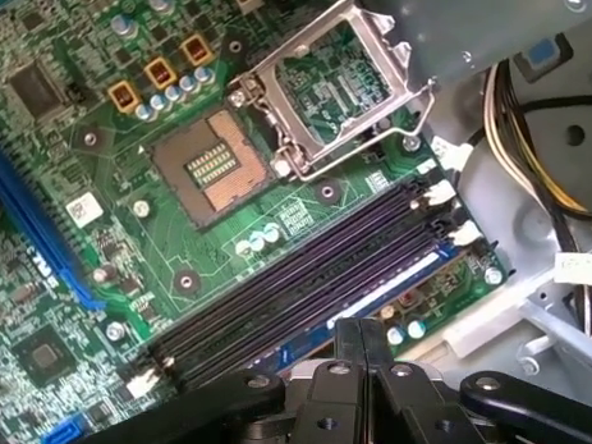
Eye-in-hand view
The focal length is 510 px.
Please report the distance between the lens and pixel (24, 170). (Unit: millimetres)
Estimated at 225 millimetres.
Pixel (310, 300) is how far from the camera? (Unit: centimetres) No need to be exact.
It's about 22 centimetres away.
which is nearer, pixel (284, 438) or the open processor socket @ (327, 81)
Closer: pixel (284, 438)
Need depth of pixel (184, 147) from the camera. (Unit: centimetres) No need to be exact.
About 22 centimetres.
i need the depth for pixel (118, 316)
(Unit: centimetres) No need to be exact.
Maybe 23 centimetres.
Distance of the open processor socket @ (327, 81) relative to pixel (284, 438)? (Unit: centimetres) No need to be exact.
Roughly 15 centimetres in a straight line.
